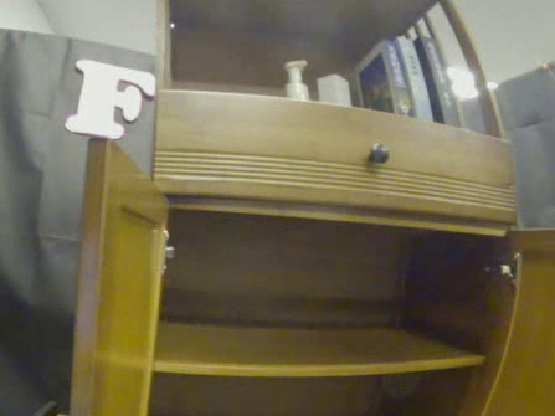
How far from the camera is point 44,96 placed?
1.10 metres

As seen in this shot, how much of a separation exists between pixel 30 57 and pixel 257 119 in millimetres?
1104

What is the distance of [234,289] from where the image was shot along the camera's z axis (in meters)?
0.90

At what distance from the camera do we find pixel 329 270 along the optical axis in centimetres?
95.5

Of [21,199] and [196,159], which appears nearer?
[196,159]

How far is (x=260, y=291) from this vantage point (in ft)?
2.98

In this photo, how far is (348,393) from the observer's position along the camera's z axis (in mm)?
945

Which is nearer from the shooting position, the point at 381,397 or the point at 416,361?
the point at 416,361

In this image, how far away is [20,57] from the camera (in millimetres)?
1081

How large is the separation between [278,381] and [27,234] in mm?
811

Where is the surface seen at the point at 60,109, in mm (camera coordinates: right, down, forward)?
(-676, -387, 1126)

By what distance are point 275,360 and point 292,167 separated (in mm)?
311

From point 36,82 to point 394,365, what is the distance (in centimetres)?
134.5

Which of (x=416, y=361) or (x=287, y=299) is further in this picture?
(x=287, y=299)

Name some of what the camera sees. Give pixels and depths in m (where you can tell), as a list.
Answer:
- small white bottle (296, 81)
- dark knob (379, 154): 0.559 m

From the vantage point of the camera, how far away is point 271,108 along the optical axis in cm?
55.0

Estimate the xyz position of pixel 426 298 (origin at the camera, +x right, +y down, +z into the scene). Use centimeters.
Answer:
(36.3, 21.3, 86.2)

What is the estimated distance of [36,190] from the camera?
3.193 ft
